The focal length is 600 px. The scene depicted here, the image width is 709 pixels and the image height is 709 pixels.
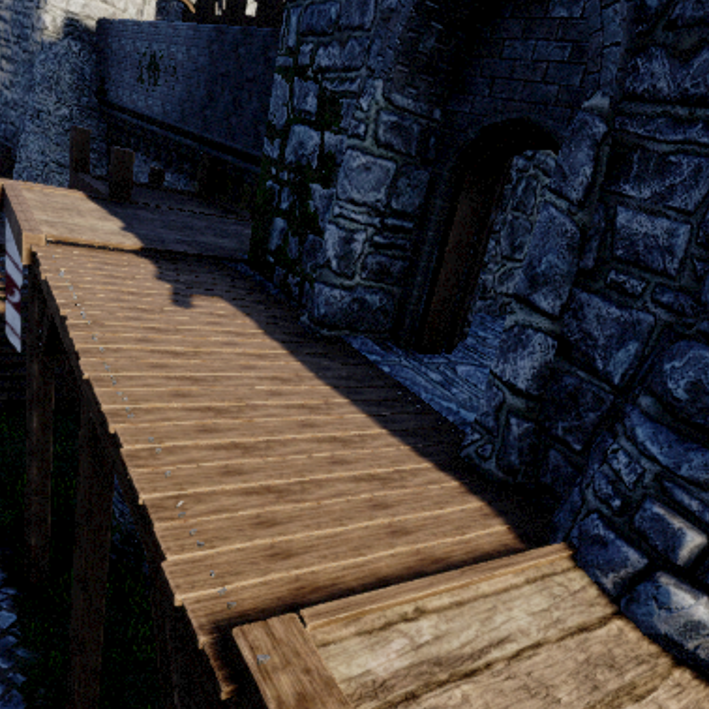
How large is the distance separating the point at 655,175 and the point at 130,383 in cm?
436

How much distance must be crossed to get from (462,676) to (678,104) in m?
3.76

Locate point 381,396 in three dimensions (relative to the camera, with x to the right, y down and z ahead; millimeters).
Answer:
(315, 461, 6176)

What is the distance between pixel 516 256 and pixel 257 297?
4.86 metres

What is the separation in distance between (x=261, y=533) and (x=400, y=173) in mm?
4932

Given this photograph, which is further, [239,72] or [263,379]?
[239,72]

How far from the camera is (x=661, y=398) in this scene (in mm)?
3707

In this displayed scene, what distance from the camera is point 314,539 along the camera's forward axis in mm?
3679

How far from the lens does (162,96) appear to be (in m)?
19.0

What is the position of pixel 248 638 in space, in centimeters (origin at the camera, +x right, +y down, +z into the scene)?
(-45, 126, 260)

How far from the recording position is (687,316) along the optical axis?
12.2 ft

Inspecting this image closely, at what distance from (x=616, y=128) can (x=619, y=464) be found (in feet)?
7.91

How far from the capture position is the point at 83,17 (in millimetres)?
23603

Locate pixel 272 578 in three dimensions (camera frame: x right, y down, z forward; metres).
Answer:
(-0.43, 1.25, 3.29)

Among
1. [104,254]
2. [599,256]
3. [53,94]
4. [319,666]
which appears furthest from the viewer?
[53,94]

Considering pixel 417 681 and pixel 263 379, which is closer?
pixel 417 681

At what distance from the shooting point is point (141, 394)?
511cm

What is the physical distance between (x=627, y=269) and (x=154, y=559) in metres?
3.68

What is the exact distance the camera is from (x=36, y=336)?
30.5 feet

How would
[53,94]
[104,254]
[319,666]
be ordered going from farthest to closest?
[53,94] → [104,254] → [319,666]

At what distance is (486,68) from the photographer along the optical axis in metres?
6.66

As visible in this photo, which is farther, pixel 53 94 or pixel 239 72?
pixel 53 94

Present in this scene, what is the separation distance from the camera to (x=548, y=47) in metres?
5.95
